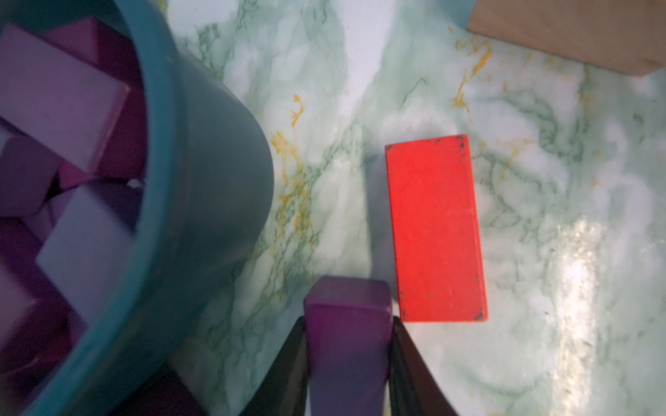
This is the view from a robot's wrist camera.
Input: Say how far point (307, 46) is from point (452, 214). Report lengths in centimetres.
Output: About 9.2cm
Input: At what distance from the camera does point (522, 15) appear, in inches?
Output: About 3.3in
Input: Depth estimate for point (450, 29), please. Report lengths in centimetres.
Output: About 9.2cm
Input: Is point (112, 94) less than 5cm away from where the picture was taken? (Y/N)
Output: N
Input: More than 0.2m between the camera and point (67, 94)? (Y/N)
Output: N
